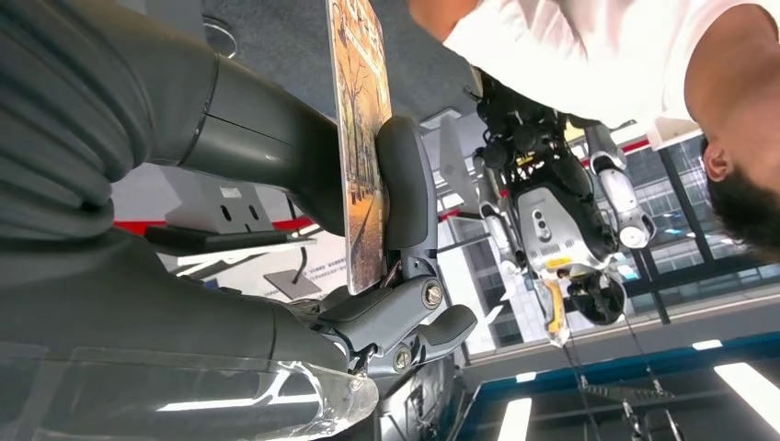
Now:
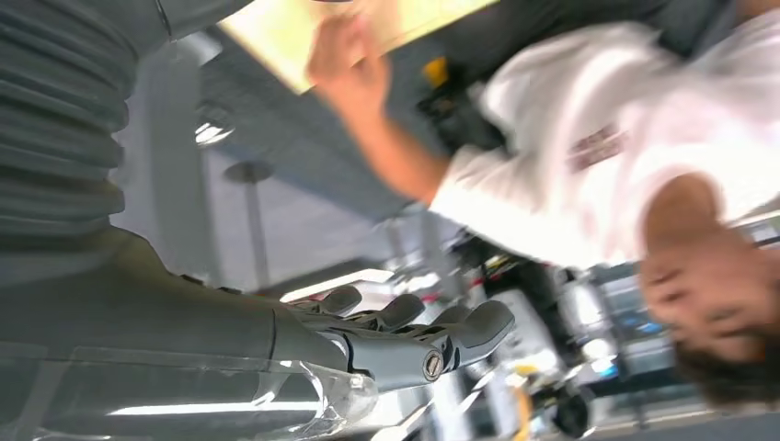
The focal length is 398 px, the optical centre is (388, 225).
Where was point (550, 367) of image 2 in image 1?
[583, 258]
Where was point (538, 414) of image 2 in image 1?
[568, 307]
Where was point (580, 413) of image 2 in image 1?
[613, 299]
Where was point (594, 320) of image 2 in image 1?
[628, 208]
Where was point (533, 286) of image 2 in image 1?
[564, 180]
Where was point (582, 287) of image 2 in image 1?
[618, 175]
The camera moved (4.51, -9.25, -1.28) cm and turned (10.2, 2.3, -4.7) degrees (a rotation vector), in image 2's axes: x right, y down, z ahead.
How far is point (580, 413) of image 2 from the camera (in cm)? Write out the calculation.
Same point in image 1: (613, 299)
Lens distortion: small
Without the rotation = (613, 299) rotated by (-10.2, -2.3, 4.7) degrees = (594, 392)
Disparity in y = 392 - 413 = -21 px
Pixels from centre = 392 - 225 = 167 px
Depth = (focal length * move down - pixels from centre * move ahead) / disparity = (398 * (-9.25) - 167 * (-1.28)) / (-21) = (-3681.5 - (-213.76)) / (-21) = -3467.74 / (-21) = 165.1 cm
